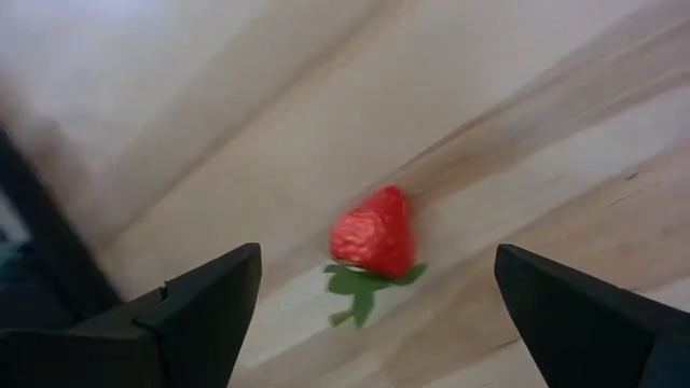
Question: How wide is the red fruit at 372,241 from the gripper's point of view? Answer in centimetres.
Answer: 3.2 centimetres

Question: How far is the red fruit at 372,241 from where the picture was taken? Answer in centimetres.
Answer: 12.9 centimetres

